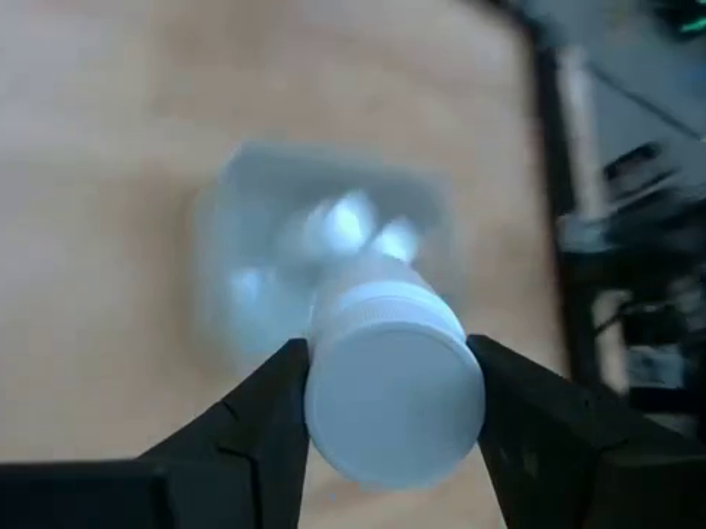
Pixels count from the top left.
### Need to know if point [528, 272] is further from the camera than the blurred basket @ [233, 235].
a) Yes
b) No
a

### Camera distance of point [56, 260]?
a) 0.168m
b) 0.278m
b

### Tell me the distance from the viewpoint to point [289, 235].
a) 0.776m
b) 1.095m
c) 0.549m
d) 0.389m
d

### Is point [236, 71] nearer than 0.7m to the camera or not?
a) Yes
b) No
a

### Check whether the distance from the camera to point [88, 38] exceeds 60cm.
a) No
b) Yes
a

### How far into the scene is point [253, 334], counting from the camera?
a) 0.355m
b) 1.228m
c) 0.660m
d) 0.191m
a

